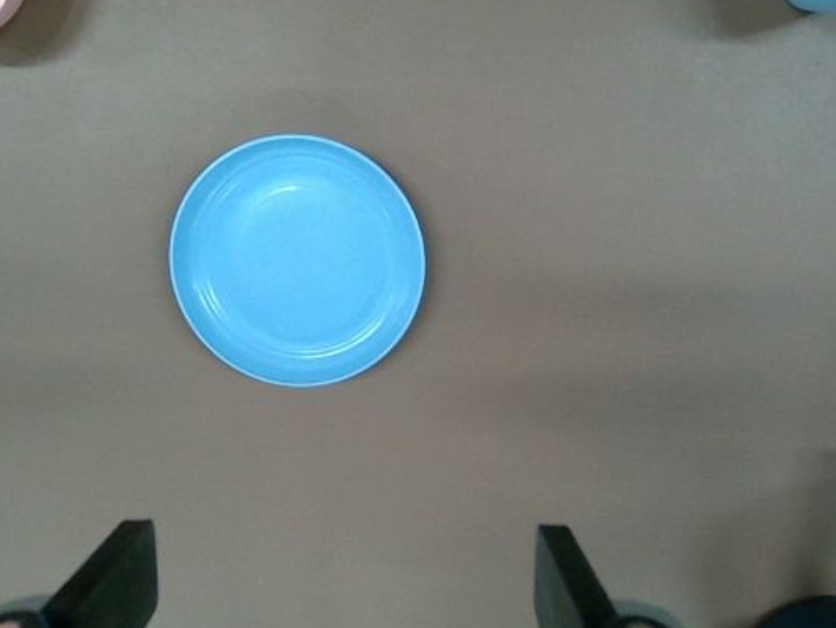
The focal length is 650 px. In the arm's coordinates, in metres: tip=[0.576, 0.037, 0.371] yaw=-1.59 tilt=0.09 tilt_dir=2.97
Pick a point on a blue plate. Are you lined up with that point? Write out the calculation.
Blue plate: at (299, 259)
Where the gripper would land: (382, 286)
Offset right in the picture ≈ -0.066 m
Offset up in the picture ≈ 0.022 m
Picture right, in the arm's axes = (cos(yaw), sin(yaw)) = (cos(-1.59), sin(-1.59)) = (-0.019, -1.000)
Picture up, in the arm's axes = (-sin(yaw), cos(yaw)) = (1.000, -0.019)
Move = offset right * picture right + offset up * picture up = -0.066 * (-0.019, -1.000) + 0.022 * (1.000, -0.019) = (0.023, 0.066) m
Target = tip + move = (0.576, 0.037) + (0.023, 0.066) = (0.599, 0.103) m
Distance to move = sqrt(0.023^2 + 0.066^2) = 0.070 m
Lined up (within 0.02 m)? 0.070 >= 0.02, so no
